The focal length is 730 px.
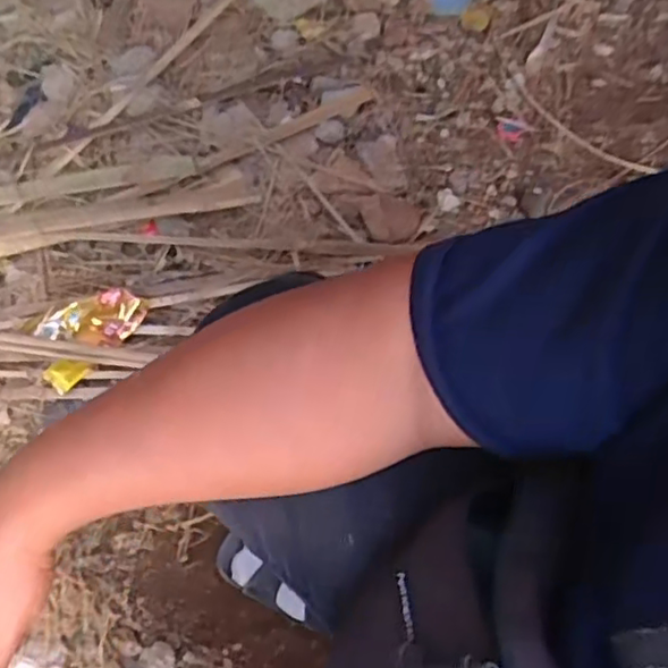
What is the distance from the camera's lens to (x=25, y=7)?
1.02 m

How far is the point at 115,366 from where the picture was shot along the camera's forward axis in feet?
2.70

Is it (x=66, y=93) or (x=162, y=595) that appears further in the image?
(x=66, y=93)

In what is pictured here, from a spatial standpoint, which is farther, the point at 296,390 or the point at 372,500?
the point at 372,500

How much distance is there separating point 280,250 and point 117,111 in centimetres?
29.9

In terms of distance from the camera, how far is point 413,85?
3.468 feet

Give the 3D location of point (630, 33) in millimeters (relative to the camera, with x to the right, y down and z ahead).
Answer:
(435, -444, 1129)

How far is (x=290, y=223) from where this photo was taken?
3.063 ft

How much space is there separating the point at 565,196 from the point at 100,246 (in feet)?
1.99

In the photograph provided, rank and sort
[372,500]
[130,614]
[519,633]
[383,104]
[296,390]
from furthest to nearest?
1. [383,104]
2. [130,614]
3. [372,500]
4. [296,390]
5. [519,633]

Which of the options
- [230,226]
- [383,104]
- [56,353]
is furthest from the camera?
[383,104]

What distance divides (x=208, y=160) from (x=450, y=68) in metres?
0.39

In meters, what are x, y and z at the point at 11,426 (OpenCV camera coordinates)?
(-0.371, 0.107, 0.807)

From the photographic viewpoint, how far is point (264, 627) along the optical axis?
0.76 meters

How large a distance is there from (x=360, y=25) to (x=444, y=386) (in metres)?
0.86

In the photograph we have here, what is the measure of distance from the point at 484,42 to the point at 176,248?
552 millimetres

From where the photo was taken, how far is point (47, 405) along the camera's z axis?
80.5cm

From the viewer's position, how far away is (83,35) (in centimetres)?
102.9

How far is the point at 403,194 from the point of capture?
0.96m

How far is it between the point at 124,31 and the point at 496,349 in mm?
920

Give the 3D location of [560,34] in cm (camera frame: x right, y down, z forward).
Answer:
(33.4, -44.3, 112.3)

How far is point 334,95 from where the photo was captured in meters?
1.00

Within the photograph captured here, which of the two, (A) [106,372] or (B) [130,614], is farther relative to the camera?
(A) [106,372]
